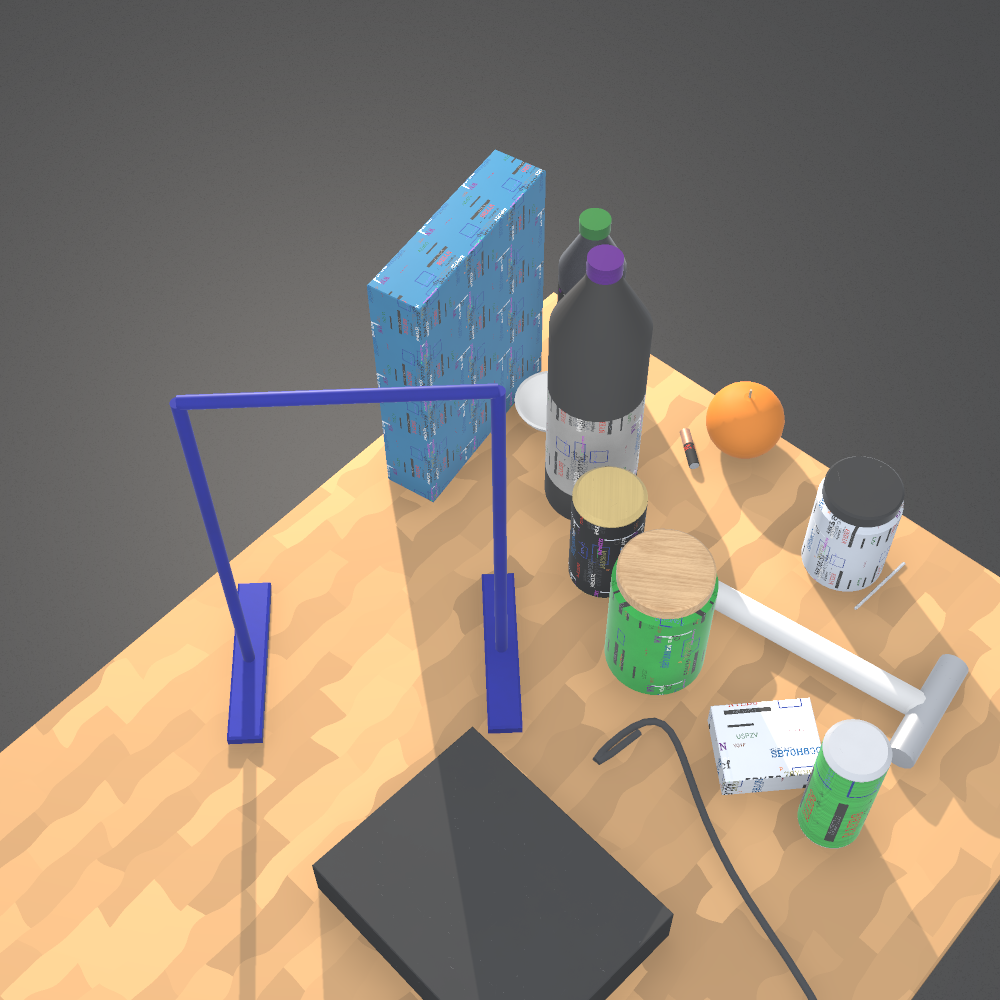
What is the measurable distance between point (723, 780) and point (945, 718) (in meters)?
0.214

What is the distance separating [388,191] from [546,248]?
0.345 meters

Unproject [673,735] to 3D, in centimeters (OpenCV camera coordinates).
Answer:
(15.0, 20.3, 129.9)

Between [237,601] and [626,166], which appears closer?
[237,601]

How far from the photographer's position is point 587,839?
3.933 feet

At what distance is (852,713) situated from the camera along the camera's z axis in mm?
1317

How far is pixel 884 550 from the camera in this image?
4.416 ft

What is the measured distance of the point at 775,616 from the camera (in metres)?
1.346

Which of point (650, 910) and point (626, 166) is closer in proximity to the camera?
point (650, 910)

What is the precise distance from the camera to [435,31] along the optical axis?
323.5 cm

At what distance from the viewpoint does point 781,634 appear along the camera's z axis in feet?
4.396

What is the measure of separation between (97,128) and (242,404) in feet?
7.268

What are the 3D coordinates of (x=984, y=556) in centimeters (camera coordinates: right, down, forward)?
(78.2, 9.1, 243.0)

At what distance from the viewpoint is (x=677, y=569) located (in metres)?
1.239

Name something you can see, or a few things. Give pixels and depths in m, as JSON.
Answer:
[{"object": "can", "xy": [844, 783], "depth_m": 1.146}, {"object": "hammer", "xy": [858, 672], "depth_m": 1.314}]

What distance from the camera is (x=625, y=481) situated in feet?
4.317

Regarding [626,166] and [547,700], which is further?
[626,166]

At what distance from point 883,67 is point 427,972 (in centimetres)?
252.9
